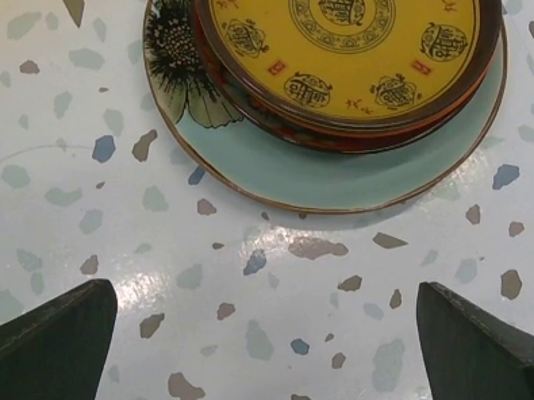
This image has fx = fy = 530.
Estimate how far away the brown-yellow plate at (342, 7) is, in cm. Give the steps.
Physical size: about 15.1 cm
Edge pixels: (195, 6), (499, 6)
Size in the image = 499 - 195 = 304 px
Distance = focal length * physical size / size in the image = 530 * 15.1 / 304 = 26.3 cm
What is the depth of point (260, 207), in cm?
28.4
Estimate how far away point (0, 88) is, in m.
0.291
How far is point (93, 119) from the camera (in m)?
0.290
